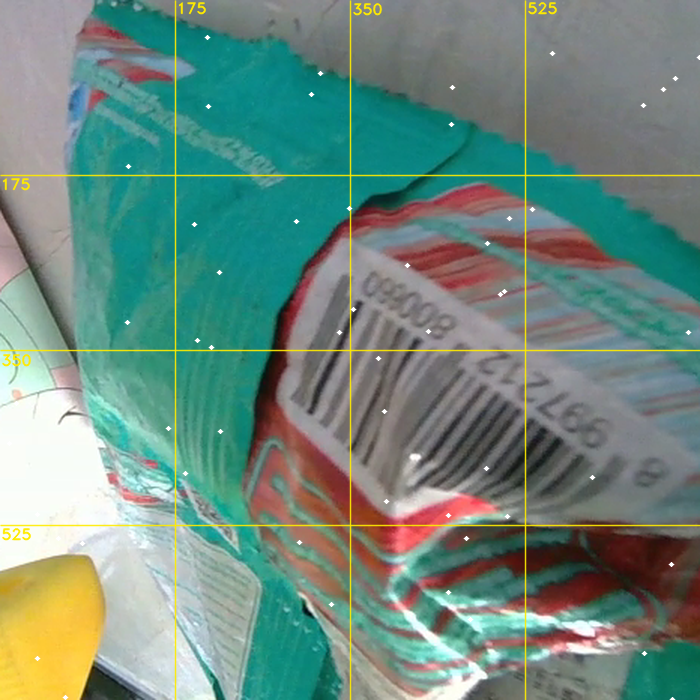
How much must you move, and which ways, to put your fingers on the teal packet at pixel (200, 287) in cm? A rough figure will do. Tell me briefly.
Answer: Travel 2 cm left, 5 cm up and 0 cm back.
